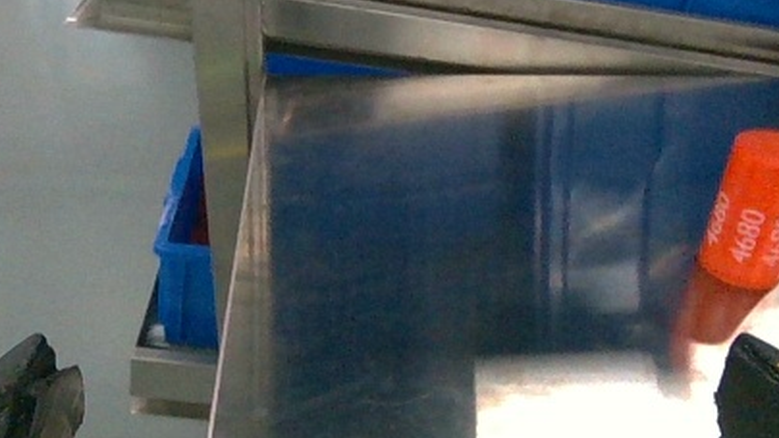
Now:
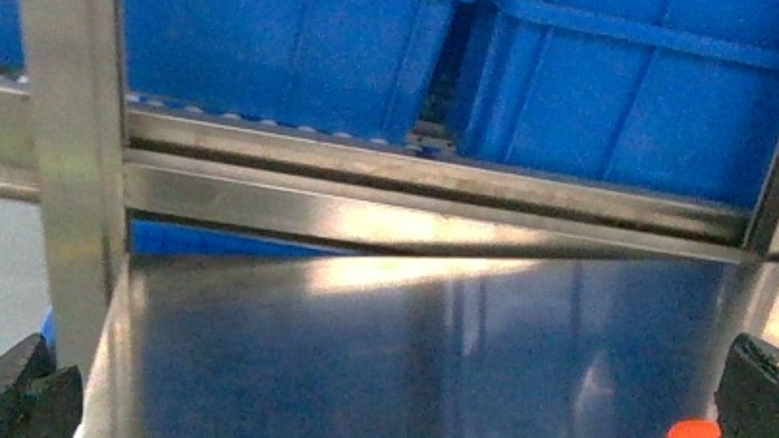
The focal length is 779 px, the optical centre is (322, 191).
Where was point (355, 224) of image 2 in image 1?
[460, 48]
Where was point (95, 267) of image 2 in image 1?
[238, 88]
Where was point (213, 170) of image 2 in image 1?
[337, 0]
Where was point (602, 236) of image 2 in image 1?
[684, 57]
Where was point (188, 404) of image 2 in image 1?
[335, 165]
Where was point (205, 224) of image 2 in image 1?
[329, 52]
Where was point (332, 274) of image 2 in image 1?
[442, 88]
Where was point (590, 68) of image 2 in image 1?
out of view
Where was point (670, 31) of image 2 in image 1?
out of view
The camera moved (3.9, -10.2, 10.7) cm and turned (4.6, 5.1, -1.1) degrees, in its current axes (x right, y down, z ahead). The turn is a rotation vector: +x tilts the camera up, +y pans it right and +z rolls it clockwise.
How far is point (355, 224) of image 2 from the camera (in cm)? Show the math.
In image 1: (460, 48)
Lens distortion: small
Corrected for the turn = (460, 48) rotated by (-4.6, -5.1, 1.1) degrees = (390, 115)
Parallax in y = 115 - 224 = -109 px
Pixels from centre = 115 - 191 = -76 px
Depth = (focal length * move down - pixels from centre * move ahead) / parallax = (779 * (-10.2) - (-76) * 10.7) / (-109) = (-7945.8 - (-813.2)) / (-109) = -7132.6 / (-109) = 65.4 cm
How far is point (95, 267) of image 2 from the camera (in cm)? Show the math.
In image 1: (238, 88)
Lens distortion: small
Corrected for the turn = (238, 88) rotated by (-4.6, -5.1, 1.1) degrees = (169, 148)
Parallax in y = 148 - 267 = -119 px
Pixels from centre = 148 - 191 = -43 px
Depth = (focal length * move down - pixels from centre * move ahead) / parallax = (779 * (-10.2) - (-43) * 10.7) / (-119) = (-7945.8 - (-460.1)) / (-119) = -7485.7 / (-119) = 62.9 cm
